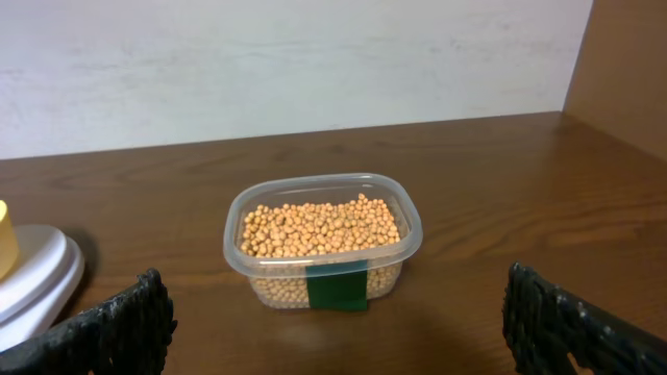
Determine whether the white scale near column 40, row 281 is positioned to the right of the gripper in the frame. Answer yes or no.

No

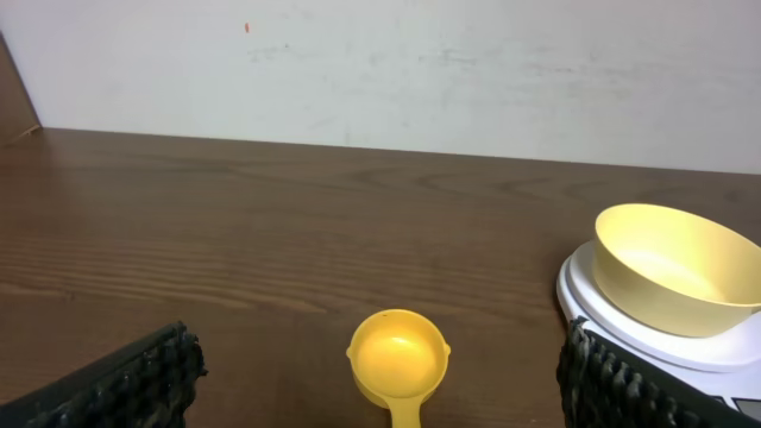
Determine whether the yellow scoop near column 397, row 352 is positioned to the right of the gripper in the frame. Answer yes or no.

Yes

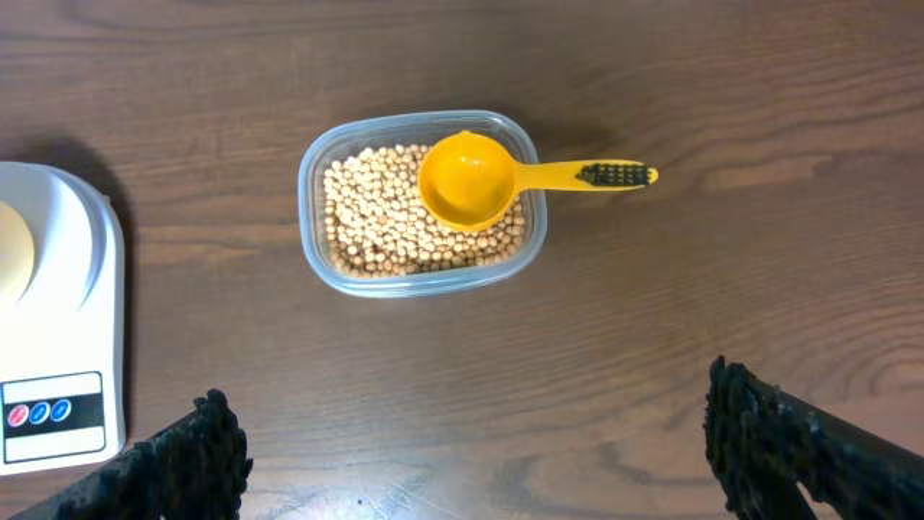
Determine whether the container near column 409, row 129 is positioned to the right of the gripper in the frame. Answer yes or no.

No

